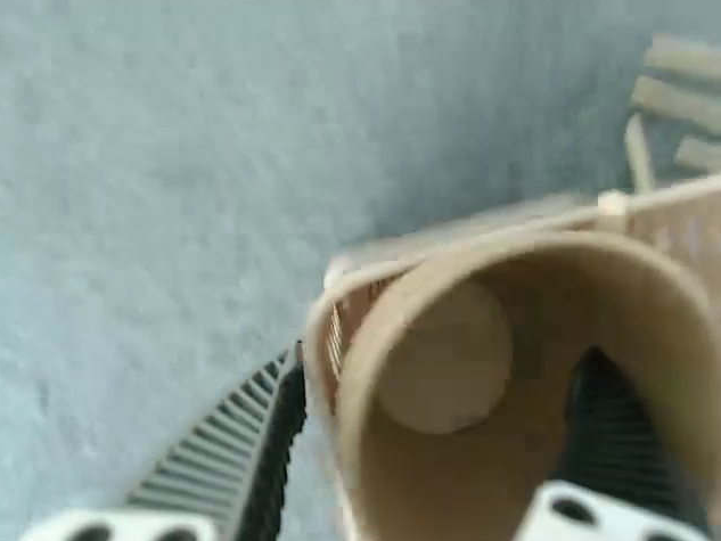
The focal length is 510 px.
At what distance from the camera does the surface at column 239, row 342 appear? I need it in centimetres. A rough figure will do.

29 centimetres

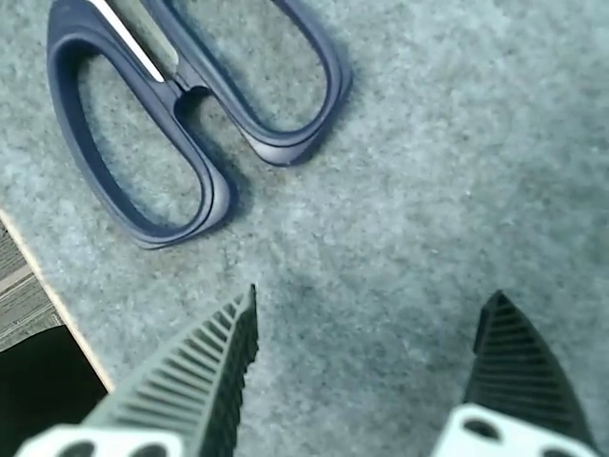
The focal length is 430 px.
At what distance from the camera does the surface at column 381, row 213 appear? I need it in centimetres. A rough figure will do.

12 centimetres

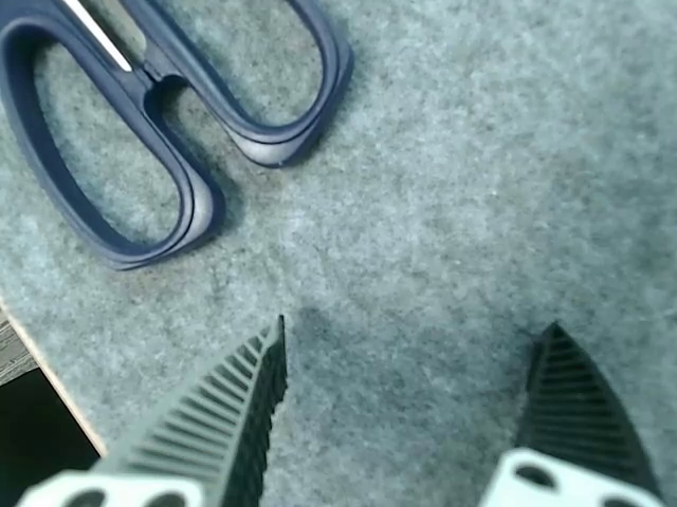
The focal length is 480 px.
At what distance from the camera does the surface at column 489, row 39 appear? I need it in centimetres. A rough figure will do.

11 centimetres

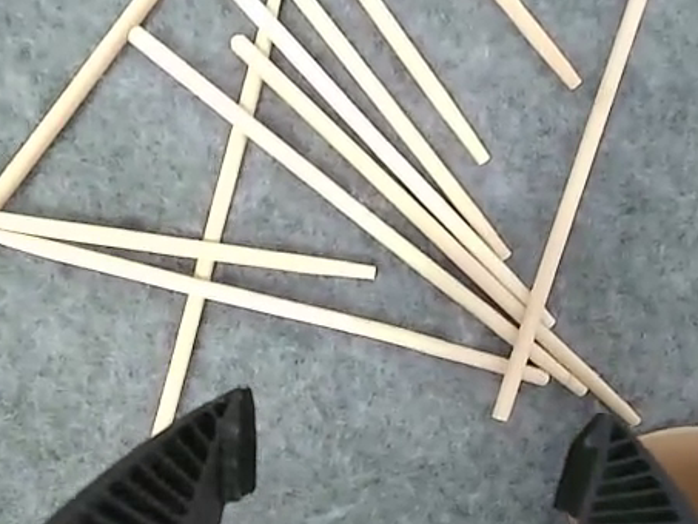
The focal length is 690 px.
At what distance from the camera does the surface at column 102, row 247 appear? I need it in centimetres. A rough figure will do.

22 centimetres

